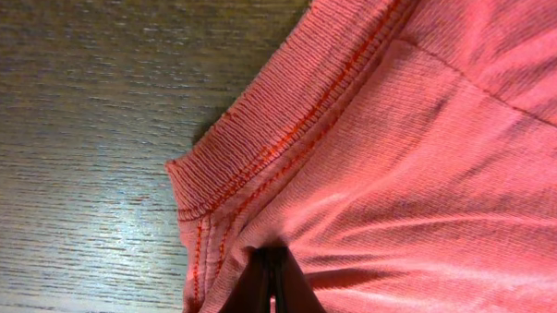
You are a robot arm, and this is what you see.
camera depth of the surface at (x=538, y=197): 3.2 inches
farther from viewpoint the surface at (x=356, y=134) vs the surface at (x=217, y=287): the surface at (x=217, y=287)
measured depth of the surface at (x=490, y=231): 3.4 inches
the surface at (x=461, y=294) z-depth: 3.9 inches
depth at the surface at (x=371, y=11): 2.7 inches
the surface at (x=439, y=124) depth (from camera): 2.9 inches
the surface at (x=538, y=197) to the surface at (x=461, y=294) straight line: 1.6 inches
